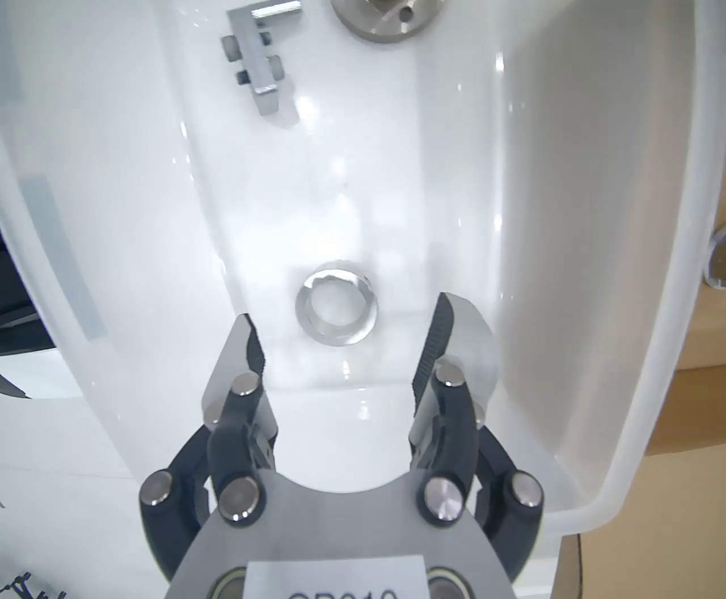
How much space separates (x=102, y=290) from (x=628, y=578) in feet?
1.204

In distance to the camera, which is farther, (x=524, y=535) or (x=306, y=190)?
(x=306, y=190)

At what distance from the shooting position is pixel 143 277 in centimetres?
17.6

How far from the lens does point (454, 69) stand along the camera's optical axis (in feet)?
0.424

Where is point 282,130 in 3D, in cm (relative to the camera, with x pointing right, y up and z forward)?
(-4.5, 9.2, 14.3)

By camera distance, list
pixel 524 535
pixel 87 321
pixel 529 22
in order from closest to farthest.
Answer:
pixel 524 535 < pixel 529 22 < pixel 87 321

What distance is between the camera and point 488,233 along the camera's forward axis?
15.4 centimetres

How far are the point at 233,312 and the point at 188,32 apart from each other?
0.522ft

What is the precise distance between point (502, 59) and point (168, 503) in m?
0.218

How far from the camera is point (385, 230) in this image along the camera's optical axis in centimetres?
15.8

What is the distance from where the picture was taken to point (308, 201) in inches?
6.13

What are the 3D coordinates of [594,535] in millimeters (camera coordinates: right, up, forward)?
(114, -117, 127)

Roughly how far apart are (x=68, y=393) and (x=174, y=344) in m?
0.139

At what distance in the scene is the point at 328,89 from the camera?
0.136 meters

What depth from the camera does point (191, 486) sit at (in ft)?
0.236

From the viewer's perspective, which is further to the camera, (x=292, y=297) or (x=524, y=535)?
(x=292, y=297)

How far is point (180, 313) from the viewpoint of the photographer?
18.3 centimetres
